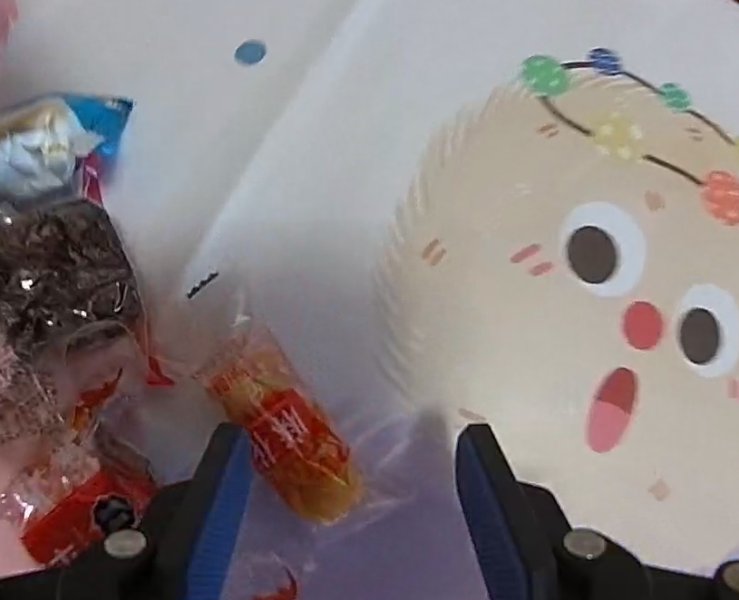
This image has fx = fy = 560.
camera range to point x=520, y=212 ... 0.16 m
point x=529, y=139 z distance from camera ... 0.16 m
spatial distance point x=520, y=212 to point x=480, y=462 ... 0.08 m
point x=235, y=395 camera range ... 0.13 m
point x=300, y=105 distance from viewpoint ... 0.16 m
